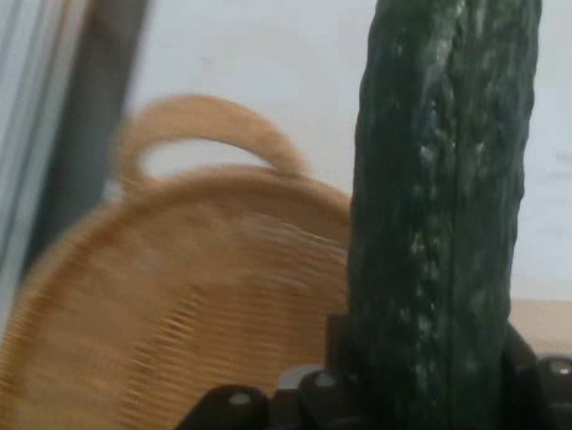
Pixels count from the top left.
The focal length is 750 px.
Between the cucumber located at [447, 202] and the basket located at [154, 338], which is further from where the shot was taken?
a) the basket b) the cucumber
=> a)
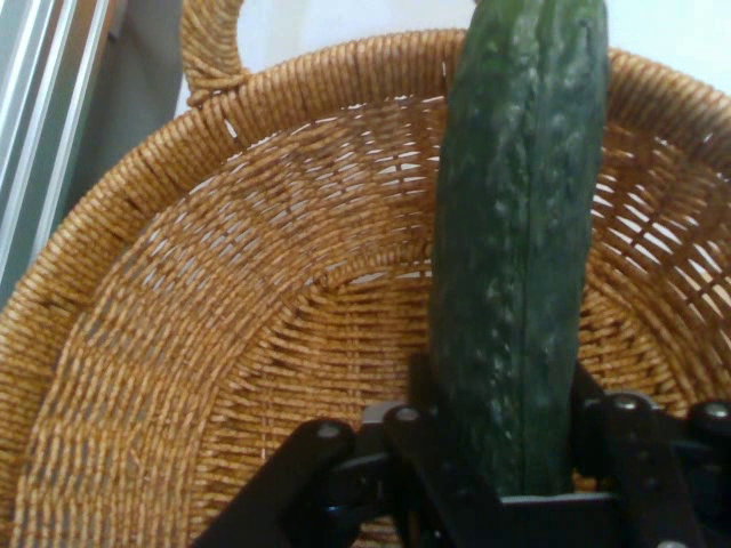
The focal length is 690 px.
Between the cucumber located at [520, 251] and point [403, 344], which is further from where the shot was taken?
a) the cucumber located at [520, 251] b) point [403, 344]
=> b)
